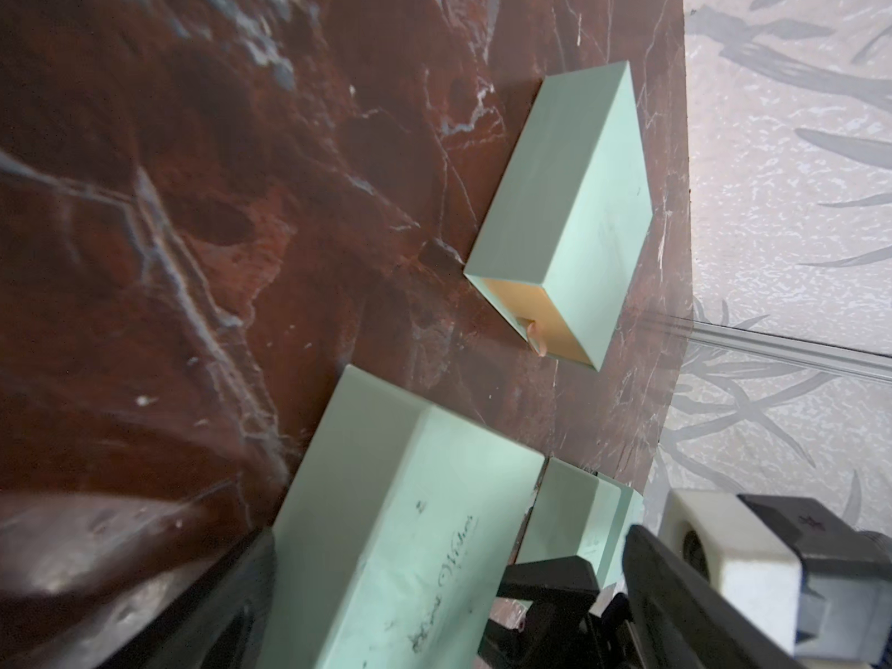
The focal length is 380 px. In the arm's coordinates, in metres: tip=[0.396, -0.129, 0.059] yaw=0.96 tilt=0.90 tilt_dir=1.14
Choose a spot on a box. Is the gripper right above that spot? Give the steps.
Box: at (563, 233)
Going straight down, the gripper lands at: (422, 527)
Error right in the image ≈ 0.072 m
Error up in the image ≈ 0.066 m
Image right, in the arm's axes = (cos(yaw), sin(yaw)) = (cos(0.96), sin(0.96)) = (0.574, 0.819)
Image up, in the arm's axes = (-sin(yaw), cos(yaw)) = (-0.819, 0.574)
Move = error right × image right + error up × image up = 0.072 × (0.574, 0.819) + 0.066 × (-0.819, 0.574) = (-0.013, 0.097) m
New position = tip + move = (0.396, -0.129) + (-0.013, 0.097) = (0.383, -0.032) m
Distance to move = √((-0.013)² + 0.097²) = 0.098 m
Lined up (within 0.02 m)? 0.098 ≥ 0.02, so no
